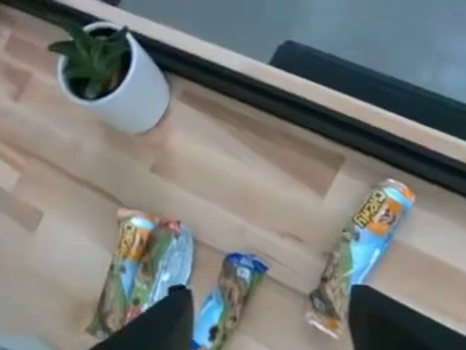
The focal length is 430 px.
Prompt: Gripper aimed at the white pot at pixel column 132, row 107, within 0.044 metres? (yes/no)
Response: No

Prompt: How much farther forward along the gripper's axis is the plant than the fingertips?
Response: 0.285 metres along the approach axis.

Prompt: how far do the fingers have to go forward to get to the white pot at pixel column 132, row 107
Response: 0.300 metres in the pointing direction.

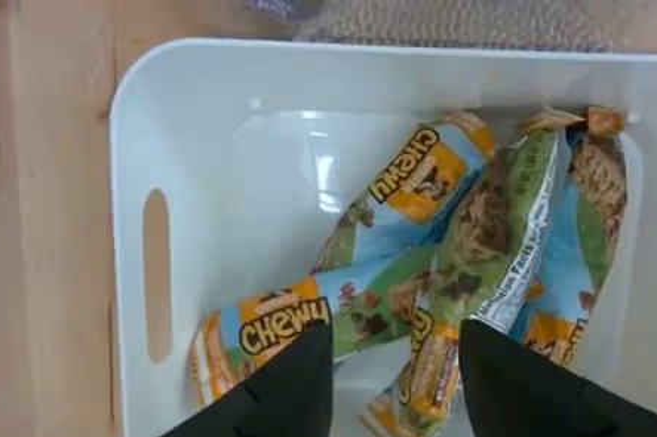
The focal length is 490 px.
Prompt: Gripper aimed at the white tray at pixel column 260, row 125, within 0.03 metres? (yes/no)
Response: No

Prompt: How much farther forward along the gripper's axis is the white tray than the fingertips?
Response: 0.113 metres along the approach axis.

